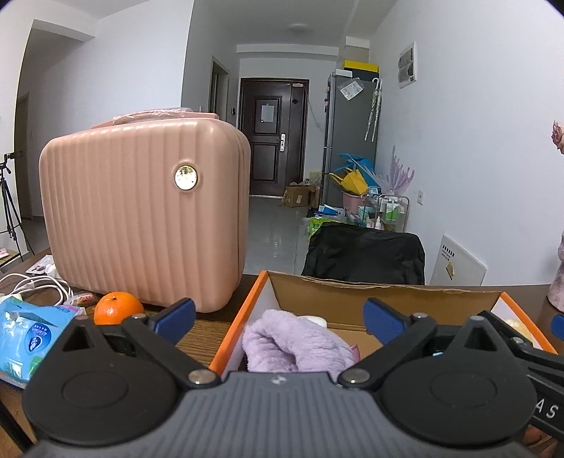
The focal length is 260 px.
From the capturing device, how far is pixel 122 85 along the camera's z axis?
6.848 feet

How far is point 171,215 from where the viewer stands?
263 mm

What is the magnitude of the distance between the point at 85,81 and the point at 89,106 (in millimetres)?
354

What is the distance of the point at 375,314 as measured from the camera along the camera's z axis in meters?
0.12

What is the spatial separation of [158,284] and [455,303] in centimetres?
37.3

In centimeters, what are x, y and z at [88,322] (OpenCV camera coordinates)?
(-7.2, 3.3, 7.6)

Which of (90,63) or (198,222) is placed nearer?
(198,222)

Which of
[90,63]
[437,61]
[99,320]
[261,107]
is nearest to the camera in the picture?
[99,320]

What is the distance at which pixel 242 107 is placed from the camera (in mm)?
4157

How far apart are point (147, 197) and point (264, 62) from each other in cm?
459.0

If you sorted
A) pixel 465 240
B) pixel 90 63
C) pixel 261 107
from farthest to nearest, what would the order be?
pixel 261 107
pixel 90 63
pixel 465 240

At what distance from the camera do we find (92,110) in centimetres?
217.0

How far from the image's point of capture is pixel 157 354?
67mm

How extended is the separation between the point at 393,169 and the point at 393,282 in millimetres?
1402

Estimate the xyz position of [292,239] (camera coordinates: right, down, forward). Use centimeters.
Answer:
(14.0, 4.5, 290.0)

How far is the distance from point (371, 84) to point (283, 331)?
295.4 cm

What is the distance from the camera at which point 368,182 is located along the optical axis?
2.30m

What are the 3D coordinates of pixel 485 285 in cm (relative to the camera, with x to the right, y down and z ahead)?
(86.5, 20.8, 84.4)

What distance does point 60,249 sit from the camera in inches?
11.20

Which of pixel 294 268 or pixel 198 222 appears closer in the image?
pixel 198 222

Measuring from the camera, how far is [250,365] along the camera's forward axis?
0.556ft

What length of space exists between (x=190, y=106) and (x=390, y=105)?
6.558 feet
